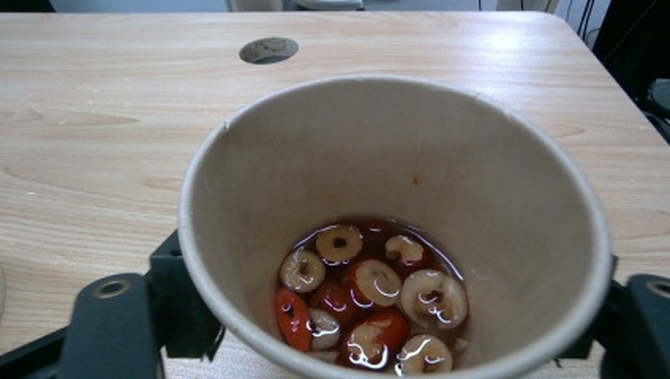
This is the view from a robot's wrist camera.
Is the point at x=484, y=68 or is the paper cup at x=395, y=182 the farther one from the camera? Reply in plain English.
Looking at the point at x=484, y=68 and the paper cup at x=395, y=182, the one further back is the point at x=484, y=68.
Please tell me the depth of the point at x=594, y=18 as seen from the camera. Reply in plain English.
The point at x=594, y=18 sits 134.6 cm from the camera.
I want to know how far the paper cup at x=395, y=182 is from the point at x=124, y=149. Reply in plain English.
The paper cup at x=395, y=182 and the point at x=124, y=149 are 17.1 cm apart.
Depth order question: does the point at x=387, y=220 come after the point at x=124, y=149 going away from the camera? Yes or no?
no
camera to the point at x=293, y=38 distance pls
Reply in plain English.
The depth of the point at x=293, y=38 is 29.9 cm.
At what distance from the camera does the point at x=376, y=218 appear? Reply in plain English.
The z-distance from the camera to the point at x=376, y=218 is 14.1 cm.
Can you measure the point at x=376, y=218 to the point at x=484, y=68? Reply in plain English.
As the crow flies, the point at x=376, y=218 to the point at x=484, y=68 is 17.4 cm.
